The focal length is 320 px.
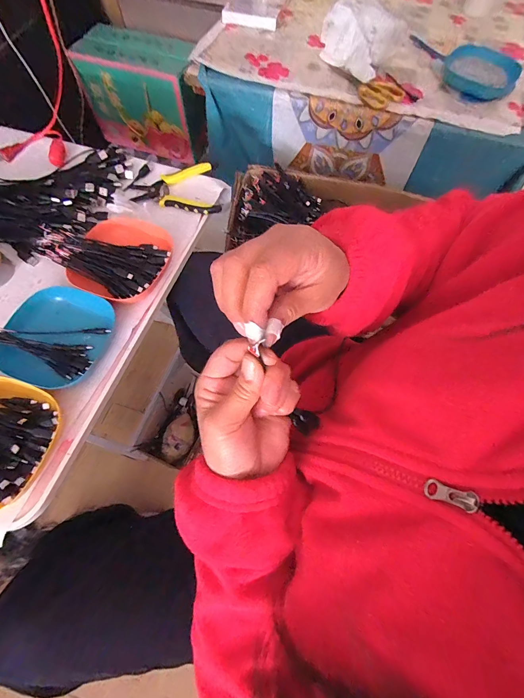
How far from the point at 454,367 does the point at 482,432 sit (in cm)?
4.2

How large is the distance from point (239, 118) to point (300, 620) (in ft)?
2.829

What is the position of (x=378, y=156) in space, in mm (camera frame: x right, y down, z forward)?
(253, -420, 696)

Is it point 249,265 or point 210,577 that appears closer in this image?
point 249,265

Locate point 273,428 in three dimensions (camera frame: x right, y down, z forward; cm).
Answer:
(0.9, 6.3, 25.4)

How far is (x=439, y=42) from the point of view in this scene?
712 mm

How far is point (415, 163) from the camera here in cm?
68.9

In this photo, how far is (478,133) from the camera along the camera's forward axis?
0.603 meters

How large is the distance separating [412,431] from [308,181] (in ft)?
2.101

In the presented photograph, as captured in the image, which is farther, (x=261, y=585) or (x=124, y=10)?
(x=124, y=10)

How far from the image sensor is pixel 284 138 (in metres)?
0.723

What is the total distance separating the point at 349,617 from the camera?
6.67 inches

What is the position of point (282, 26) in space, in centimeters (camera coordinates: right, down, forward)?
(4.8, -74.9, 74.3)

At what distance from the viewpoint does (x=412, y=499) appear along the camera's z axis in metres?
0.188

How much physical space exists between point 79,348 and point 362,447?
386 mm

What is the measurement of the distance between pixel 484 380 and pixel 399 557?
0.360 feet

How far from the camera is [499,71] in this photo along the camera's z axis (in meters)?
0.649

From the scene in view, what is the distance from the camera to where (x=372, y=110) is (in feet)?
2.047

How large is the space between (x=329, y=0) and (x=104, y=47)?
56.7 cm

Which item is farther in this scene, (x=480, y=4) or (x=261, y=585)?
(x=480, y=4)

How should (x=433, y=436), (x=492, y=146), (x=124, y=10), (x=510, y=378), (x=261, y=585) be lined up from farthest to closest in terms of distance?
(x=124, y=10) > (x=492, y=146) > (x=261, y=585) > (x=433, y=436) > (x=510, y=378)

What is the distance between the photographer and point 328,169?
0.754 metres

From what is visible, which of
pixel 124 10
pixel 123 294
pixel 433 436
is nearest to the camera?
pixel 433 436
